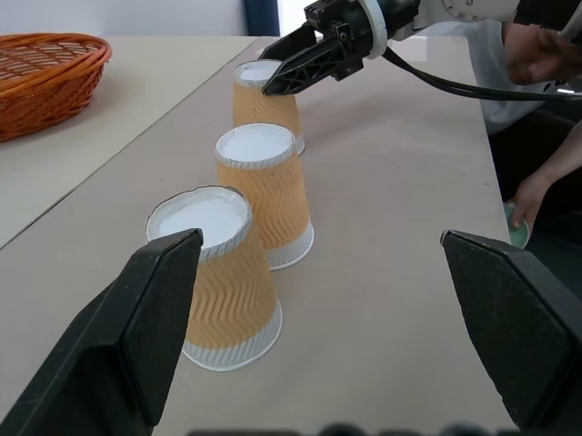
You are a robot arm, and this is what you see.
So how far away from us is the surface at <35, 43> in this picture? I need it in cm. 57.9 cm.
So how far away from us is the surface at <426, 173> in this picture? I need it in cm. 32.8 cm.
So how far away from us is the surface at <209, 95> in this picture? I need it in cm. 51.1 cm.
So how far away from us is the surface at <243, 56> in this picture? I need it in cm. 63.6 cm.
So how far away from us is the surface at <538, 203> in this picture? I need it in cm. 78.6 cm.
